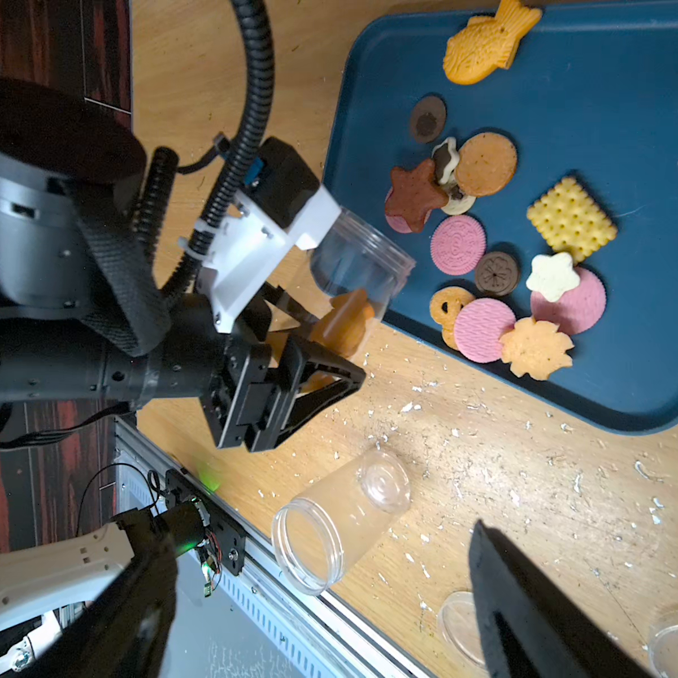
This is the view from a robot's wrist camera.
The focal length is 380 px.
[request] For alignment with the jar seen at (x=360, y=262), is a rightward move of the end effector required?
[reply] Yep.
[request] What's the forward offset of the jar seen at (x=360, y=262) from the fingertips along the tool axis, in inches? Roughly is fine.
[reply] 6 inches.
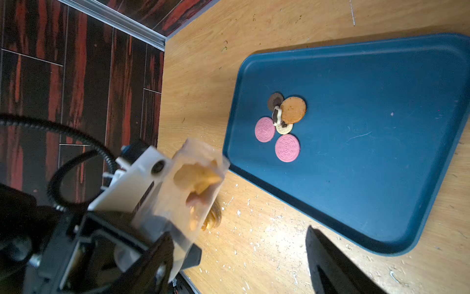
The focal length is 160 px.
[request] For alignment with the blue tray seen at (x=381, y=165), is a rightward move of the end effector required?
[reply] Yep.
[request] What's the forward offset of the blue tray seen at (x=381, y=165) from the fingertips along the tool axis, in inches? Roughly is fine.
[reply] 4 inches.
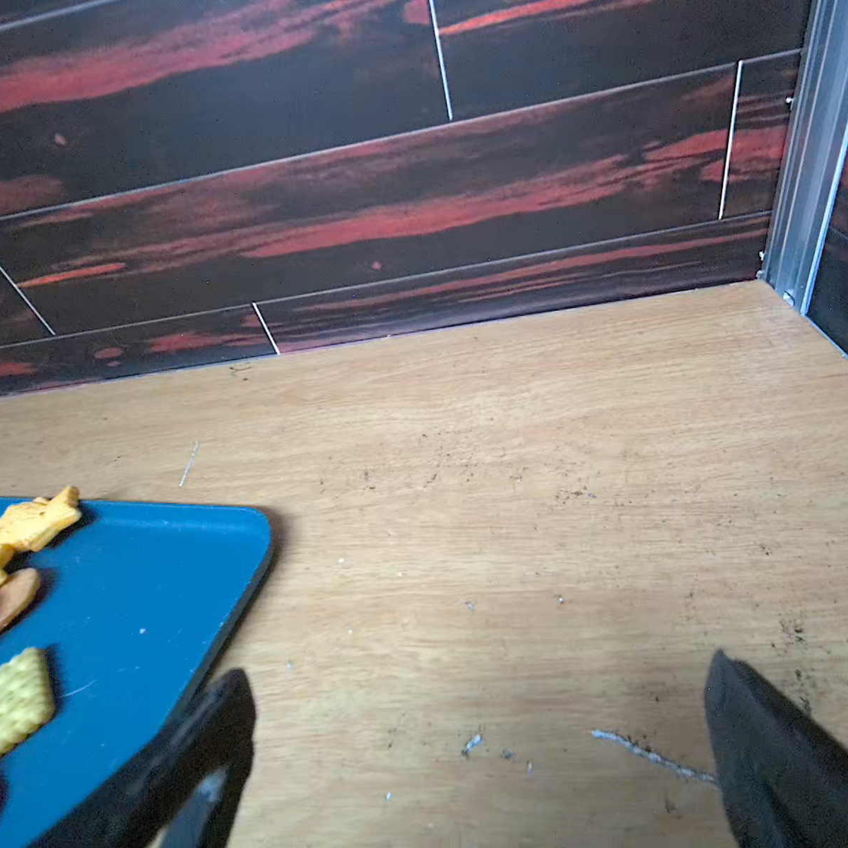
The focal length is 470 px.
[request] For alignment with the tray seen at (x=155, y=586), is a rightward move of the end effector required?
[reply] Nope.
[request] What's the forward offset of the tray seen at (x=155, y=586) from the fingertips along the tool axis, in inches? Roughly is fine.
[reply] 5 inches.
